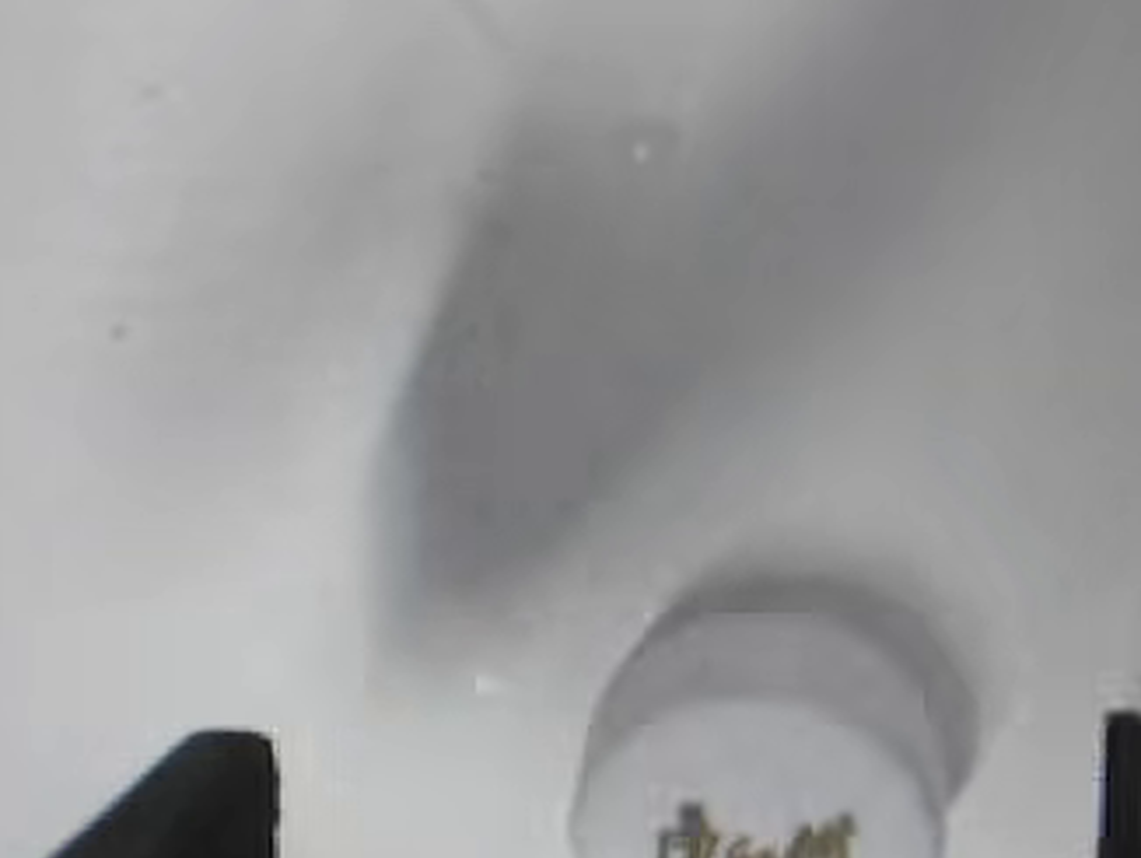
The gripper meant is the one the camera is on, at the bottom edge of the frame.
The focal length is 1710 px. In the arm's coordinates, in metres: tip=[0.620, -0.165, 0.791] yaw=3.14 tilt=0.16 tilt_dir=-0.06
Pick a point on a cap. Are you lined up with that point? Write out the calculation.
Cap: pixel (761, 824)
Spot straight below the gripper: (705, 791)
Offset right in the image ≈ 0.004 m
Offset up in the image ≈ -0.003 m
Image right, in the arm's axes = (cos(yaw), sin(yaw)) = (cos(3.14), sin(3.14)) = (-1.000, 0.002)
Image up, in the arm's axes = (-sin(yaw), cos(yaw)) = (-0.002, -1.000)
Move = offset right × image right + offset up × image up = 0.004 × (-1.000, 0.002) + (-0.003) × (-0.002, -1.000) = (-0.004, 0.003) m
New position = tip + move = (0.620, -0.165) + (-0.004, 0.003) = (0.616, -0.162) m
Distance to move = √((-0.004)² + 0.003²) = 0.005 m
Lined up (within 0.02 m)? 0.005 < 0.02, so yes
